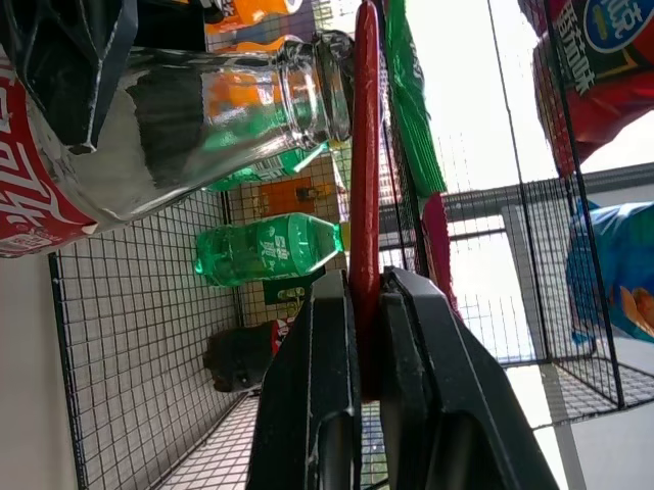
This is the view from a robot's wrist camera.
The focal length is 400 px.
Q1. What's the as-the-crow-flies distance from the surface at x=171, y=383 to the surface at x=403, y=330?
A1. 11.1 inches

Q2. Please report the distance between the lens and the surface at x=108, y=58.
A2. 3.3 inches

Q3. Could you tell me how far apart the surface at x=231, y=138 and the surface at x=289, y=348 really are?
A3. 2.6 inches

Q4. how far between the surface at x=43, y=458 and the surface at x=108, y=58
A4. 7.7 inches

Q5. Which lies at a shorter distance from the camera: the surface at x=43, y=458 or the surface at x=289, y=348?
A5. the surface at x=289, y=348

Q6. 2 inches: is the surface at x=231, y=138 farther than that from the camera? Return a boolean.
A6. true

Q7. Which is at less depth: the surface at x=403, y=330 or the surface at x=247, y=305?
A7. the surface at x=403, y=330

